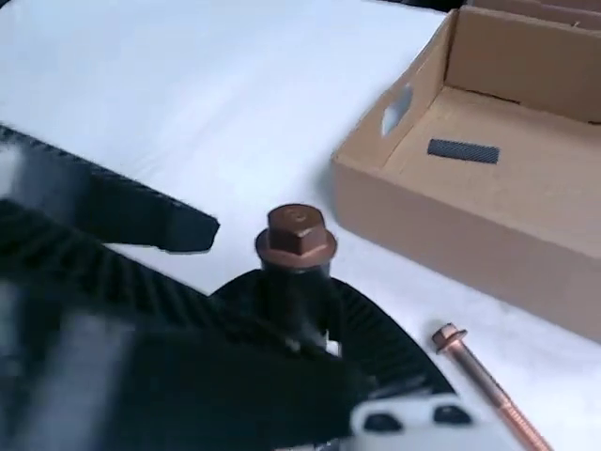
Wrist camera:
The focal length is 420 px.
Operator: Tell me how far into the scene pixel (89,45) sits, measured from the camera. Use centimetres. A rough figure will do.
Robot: Approx. 49 centimetres
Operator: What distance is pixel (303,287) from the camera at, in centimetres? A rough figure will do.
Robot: Approx. 11 centimetres
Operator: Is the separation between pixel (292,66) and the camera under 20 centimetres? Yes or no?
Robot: No
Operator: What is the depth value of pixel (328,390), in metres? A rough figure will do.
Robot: Approx. 0.08 metres
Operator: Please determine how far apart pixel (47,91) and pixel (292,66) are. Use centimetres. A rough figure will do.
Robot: Approx. 26 centimetres
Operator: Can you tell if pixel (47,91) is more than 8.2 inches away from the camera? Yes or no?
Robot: Yes
